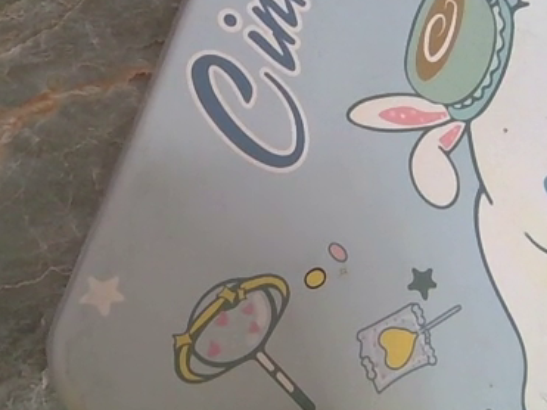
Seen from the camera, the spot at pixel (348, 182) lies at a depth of 107 mm.
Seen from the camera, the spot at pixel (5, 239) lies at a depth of 145 mm.
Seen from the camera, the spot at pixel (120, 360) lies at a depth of 82 mm.
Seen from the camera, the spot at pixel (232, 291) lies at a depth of 91 mm.
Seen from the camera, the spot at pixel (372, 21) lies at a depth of 118 mm.
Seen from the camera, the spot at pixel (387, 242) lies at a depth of 107 mm.
